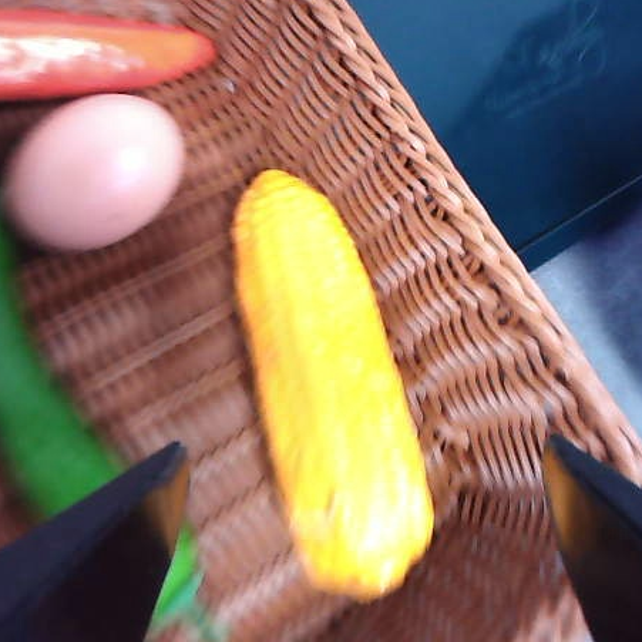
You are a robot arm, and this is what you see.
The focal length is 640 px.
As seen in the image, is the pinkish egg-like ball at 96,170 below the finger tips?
No.
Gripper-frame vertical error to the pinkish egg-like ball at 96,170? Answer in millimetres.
It's 37 millimetres up in the gripper's frame.
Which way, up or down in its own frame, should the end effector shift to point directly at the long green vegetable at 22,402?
Go down.
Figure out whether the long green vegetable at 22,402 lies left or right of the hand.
Pretty sure it's left.
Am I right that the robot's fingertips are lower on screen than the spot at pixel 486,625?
No.
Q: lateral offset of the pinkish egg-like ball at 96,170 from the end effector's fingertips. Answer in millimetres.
89 millimetres left.
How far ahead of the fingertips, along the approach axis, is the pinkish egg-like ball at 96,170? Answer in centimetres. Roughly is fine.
I'd say 11 centimetres.
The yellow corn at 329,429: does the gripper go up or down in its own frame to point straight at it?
Go down.
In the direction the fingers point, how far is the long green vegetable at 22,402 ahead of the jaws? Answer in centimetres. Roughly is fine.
About 6 centimetres along the axis.
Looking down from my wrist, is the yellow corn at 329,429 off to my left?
Yes.
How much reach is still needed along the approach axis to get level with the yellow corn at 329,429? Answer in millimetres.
The yellow corn at 329,429: 64 millimetres.
